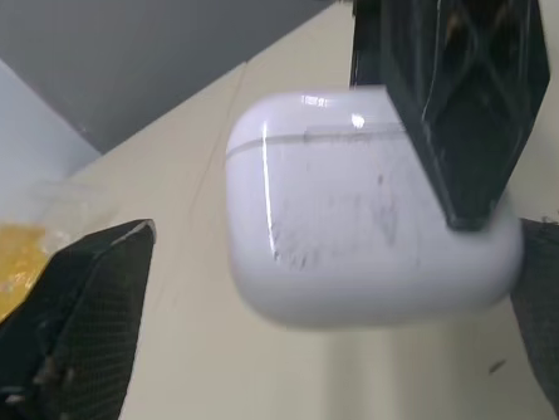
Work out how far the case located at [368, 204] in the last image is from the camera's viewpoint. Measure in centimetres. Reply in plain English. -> That's 8.0cm.
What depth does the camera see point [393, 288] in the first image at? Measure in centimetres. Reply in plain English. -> 7.8cm from the camera.
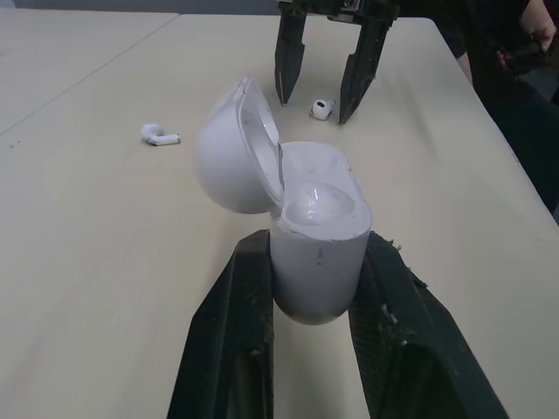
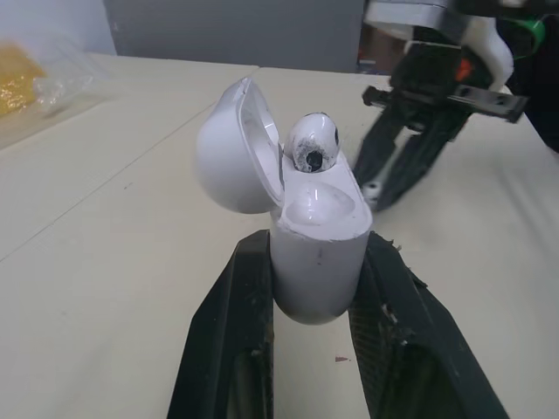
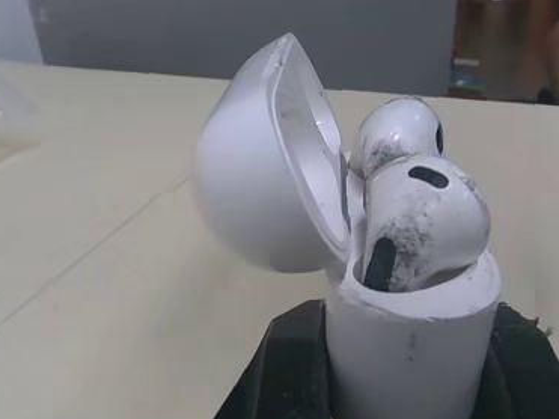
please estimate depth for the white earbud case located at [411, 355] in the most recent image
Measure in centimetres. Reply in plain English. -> Close to 6.3cm.
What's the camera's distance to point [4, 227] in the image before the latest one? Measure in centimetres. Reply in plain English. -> It's about 23.8cm away.
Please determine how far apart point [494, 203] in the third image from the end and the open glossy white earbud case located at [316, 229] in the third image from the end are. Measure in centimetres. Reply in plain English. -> Close to 18.6cm.
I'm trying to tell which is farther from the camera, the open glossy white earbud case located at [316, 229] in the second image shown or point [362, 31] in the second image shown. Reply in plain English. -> Point [362, 31] in the second image shown, by depth.
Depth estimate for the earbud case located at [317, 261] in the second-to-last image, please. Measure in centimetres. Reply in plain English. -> The camera is 6.6cm from the earbud case located at [317, 261] in the second-to-last image.
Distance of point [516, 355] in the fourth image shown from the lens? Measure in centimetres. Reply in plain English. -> It's about 6.7cm away.
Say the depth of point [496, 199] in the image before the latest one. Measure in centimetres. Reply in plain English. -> I'd say 26.4cm.
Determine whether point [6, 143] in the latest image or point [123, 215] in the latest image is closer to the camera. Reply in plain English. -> Point [123, 215] in the latest image, by the look of it.
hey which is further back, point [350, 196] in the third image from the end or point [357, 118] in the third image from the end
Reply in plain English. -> My answer is point [357, 118] in the third image from the end.
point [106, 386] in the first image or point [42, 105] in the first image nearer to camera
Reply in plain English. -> It's point [106, 386] in the first image.
